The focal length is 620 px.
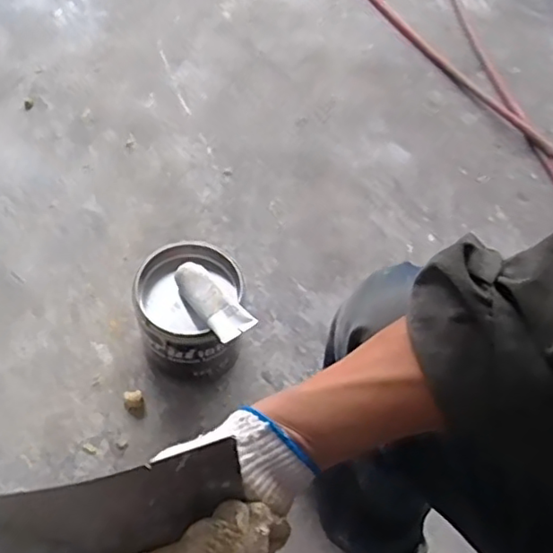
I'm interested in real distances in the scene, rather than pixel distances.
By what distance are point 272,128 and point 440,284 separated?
2.836 ft

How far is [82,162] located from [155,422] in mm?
512

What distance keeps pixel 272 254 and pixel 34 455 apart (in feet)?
1.617

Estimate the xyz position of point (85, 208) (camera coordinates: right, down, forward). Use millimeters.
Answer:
(-335, -119, 1060)

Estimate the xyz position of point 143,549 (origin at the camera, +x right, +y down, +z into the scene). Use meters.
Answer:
(-0.076, 0.157, 0.343)

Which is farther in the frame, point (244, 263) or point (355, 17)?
point (355, 17)

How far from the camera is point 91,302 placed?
38.12 inches

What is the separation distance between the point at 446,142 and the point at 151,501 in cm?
103.6

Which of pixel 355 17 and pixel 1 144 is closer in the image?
pixel 1 144

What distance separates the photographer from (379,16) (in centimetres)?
136.7

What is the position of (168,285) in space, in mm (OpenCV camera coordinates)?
(-148, 13, 829)

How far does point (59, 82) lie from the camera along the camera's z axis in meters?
1.197

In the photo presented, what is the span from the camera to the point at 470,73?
1.298 m

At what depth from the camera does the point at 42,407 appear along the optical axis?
88.8 cm

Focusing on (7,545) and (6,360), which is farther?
(6,360)

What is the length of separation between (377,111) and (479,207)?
11.04 inches

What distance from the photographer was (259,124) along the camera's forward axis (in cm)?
120.0

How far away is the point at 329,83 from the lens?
4.130ft

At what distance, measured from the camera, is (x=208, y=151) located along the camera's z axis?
1148mm

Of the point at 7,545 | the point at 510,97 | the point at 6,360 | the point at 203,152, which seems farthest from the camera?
the point at 510,97

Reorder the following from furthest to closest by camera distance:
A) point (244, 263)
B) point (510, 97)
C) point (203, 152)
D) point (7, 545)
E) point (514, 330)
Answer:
point (510, 97), point (203, 152), point (244, 263), point (514, 330), point (7, 545)

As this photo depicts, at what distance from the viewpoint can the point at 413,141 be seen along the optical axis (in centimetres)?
120.9

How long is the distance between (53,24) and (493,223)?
95.2cm
